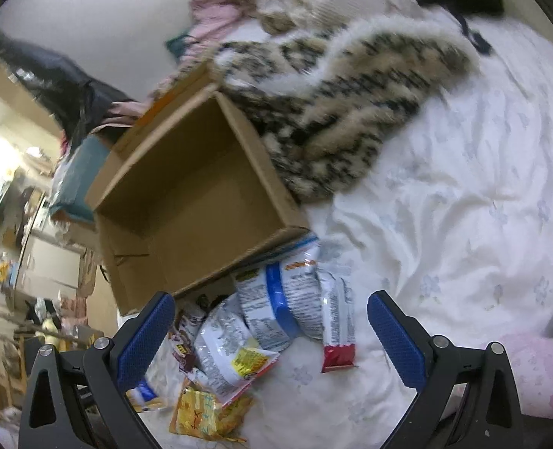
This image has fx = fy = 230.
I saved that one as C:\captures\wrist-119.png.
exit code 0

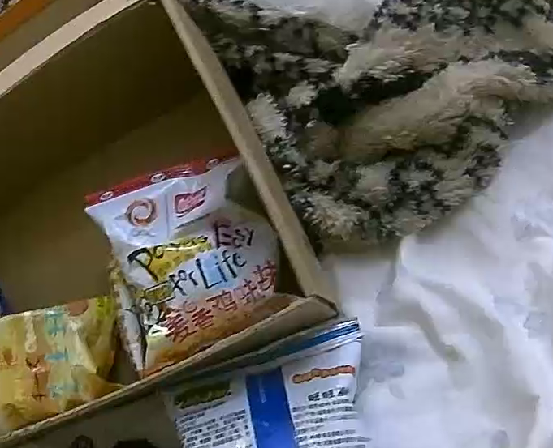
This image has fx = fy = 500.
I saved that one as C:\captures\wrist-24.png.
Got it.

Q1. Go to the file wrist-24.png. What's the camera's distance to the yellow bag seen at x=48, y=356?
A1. 26.4 cm

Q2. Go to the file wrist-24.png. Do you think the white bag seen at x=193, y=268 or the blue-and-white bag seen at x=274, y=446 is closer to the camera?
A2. the blue-and-white bag

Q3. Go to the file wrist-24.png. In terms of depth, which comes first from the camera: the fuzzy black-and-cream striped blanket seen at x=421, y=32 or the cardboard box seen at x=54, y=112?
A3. the fuzzy black-and-cream striped blanket

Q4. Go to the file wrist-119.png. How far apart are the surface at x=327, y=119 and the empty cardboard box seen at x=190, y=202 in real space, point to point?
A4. 24.2 cm

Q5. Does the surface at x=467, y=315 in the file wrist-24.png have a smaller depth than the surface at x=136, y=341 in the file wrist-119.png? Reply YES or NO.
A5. NO

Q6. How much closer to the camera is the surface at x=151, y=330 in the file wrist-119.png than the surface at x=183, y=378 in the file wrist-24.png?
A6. 14.7 cm

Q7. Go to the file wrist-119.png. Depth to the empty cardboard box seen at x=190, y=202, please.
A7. 35.6 cm

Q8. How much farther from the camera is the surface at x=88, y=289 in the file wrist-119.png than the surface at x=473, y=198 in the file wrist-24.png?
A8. 147.4 cm

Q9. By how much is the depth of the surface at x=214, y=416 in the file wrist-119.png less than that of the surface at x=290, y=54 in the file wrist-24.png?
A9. 13.5 cm

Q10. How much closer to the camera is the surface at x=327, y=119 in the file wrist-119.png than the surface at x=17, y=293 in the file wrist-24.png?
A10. 10.0 cm

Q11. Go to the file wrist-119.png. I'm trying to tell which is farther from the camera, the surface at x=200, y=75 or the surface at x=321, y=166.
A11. the surface at x=200, y=75

